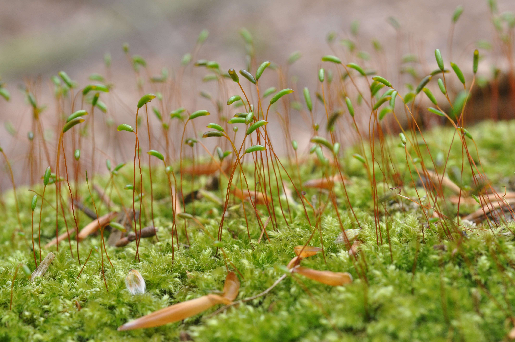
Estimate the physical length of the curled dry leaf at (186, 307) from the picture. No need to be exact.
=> That's around 20 mm.
